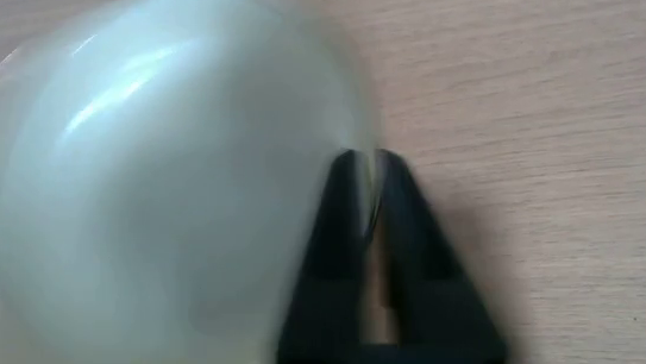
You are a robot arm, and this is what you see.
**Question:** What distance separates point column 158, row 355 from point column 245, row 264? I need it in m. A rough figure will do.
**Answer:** Close to 0.05 meters.

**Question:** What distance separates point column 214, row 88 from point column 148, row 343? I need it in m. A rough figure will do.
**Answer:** Close to 0.11 meters.

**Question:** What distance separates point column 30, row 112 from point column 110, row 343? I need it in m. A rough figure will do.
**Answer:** Close to 0.11 meters.

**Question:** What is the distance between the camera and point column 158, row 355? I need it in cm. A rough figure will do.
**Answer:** Point column 158, row 355 sits about 16 centimeters away.

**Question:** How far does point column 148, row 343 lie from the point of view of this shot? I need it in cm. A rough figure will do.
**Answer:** Depth: 16 centimeters.

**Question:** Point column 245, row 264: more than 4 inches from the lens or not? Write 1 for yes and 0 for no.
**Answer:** 1

